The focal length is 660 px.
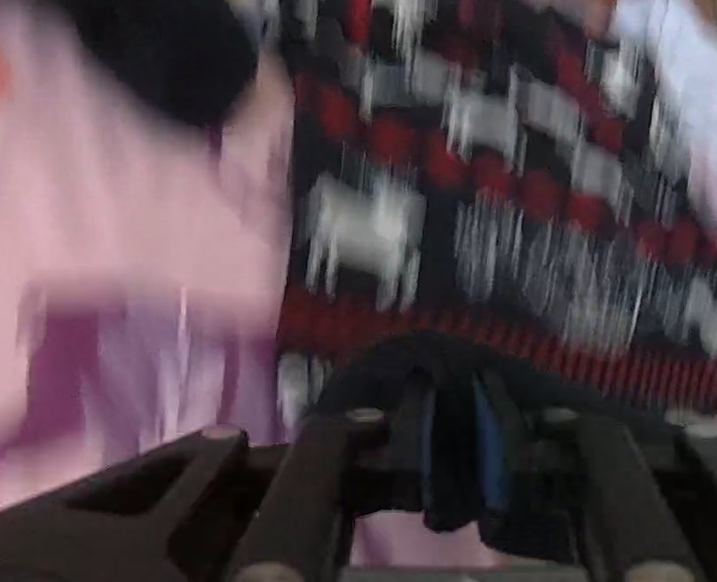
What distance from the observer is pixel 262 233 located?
260 millimetres

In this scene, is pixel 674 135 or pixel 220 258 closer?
pixel 220 258

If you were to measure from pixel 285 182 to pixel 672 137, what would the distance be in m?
0.340

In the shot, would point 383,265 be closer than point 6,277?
No

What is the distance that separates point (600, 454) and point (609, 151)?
379 mm

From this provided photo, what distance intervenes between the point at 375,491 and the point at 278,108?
233 millimetres

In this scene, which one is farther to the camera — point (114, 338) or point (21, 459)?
point (114, 338)

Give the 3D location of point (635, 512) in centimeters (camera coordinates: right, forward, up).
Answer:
(3.2, 7.0, -2.7)

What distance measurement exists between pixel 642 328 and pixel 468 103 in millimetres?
163

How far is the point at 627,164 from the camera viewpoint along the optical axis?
0.423m

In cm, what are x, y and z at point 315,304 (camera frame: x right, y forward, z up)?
(-1.6, 25.0, -0.5)

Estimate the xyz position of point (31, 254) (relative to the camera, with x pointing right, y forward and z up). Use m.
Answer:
(-0.112, 0.204, 0.010)

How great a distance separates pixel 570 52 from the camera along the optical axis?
1.517 ft

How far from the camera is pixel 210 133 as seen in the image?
0.269 metres

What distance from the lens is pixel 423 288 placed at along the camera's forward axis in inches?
10.85

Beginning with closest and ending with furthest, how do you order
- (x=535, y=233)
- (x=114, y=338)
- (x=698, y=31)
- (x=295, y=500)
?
1. (x=295, y=500)
2. (x=114, y=338)
3. (x=535, y=233)
4. (x=698, y=31)

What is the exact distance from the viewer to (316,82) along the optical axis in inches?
12.07

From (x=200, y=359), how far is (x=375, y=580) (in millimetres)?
169

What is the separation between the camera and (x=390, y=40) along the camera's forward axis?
0.352m

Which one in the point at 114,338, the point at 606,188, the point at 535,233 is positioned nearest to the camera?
the point at 114,338

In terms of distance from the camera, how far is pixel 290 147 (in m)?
0.288

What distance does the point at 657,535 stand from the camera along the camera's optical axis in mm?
64

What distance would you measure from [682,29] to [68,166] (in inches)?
23.11
